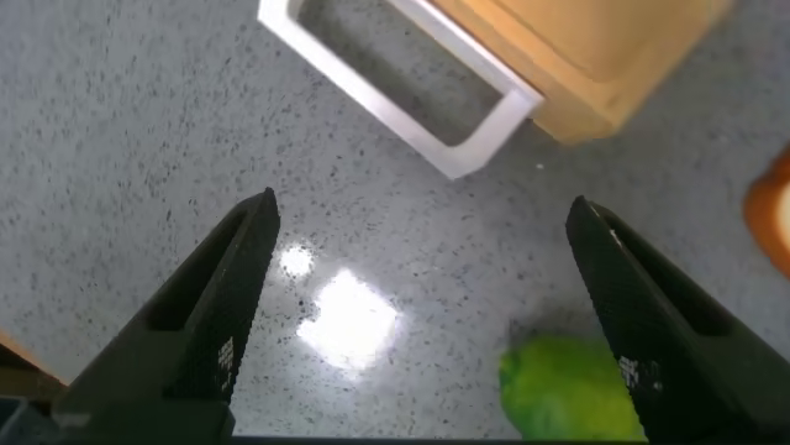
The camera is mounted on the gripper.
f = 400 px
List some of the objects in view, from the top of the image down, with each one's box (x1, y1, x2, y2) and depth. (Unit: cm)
- beige plastic container: [432, 0, 732, 143]; 15.9 cm
- orange round object: [744, 147, 790, 278]; 21.8 cm

